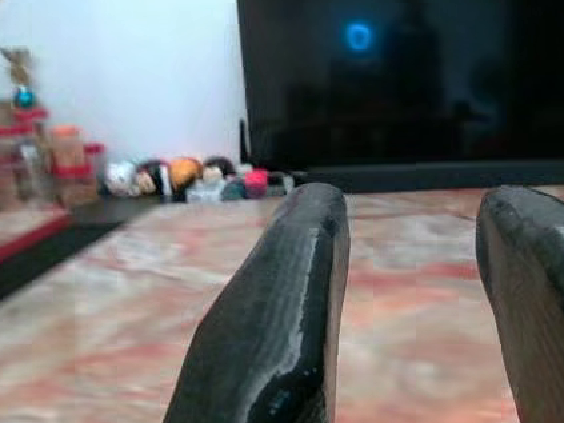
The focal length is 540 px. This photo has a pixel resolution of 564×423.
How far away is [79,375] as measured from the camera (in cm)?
41.4

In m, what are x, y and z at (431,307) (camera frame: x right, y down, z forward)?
(0.130, 0.084, 0.457)

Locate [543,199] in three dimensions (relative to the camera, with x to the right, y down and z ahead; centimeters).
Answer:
(4.1, -0.2, 8.2)

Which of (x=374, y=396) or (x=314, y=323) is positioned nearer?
(x=314, y=323)

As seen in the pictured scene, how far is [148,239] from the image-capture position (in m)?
0.78

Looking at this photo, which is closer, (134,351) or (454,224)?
(134,351)

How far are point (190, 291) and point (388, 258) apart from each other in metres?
0.22

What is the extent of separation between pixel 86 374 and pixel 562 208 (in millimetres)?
406

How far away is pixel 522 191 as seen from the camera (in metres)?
0.09

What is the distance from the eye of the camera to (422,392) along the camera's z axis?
338 millimetres

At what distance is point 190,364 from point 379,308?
0.42 meters

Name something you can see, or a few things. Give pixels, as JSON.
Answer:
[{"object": "television", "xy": [439, 44]}]

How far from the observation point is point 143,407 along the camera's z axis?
0.36 m

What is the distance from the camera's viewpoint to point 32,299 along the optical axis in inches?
22.74

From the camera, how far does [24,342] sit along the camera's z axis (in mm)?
481

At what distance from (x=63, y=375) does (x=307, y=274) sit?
15.98 inches

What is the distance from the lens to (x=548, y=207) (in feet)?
0.26
